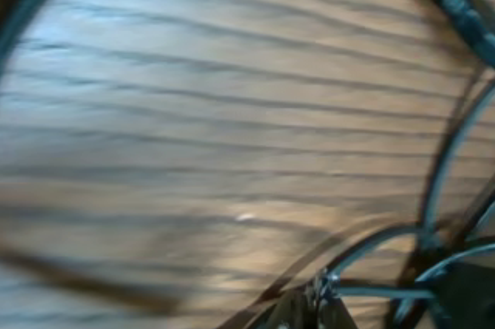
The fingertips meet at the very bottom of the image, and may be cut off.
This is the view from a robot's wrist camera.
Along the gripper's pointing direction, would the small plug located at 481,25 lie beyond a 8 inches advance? no
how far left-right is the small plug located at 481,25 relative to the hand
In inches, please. right by 2.0
